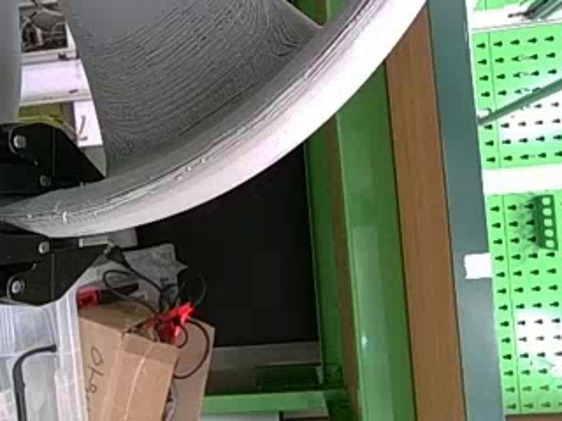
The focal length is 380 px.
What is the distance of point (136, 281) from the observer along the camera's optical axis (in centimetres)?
77.1

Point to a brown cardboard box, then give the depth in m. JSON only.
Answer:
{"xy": [123, 360], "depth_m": 0.624}

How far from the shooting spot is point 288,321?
1201mm

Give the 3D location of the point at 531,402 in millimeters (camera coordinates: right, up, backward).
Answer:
(756, -584, -1175)

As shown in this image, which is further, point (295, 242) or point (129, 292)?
point (295, 242)

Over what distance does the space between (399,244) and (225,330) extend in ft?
2.964

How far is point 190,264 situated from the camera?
1.202 metres

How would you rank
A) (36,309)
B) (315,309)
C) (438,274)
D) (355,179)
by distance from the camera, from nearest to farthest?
(438,274)
(355,179)
(36,309)
(315,309)

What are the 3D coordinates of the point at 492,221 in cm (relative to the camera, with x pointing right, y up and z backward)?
(63.9, -3.5, -118.0)

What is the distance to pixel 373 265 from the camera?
42.7 cm

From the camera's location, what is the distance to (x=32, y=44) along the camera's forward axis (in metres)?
0.860

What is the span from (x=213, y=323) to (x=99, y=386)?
0.588 metres

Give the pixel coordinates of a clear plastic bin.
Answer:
(53, 351)

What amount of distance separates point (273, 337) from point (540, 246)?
0.859 metres

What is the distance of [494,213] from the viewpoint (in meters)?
1.180

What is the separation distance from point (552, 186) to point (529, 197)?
0.970m

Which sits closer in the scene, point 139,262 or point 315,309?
point 139,262

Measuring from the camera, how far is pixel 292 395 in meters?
1.055

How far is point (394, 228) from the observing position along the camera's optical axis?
1.397ft

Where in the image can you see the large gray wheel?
(264,144)
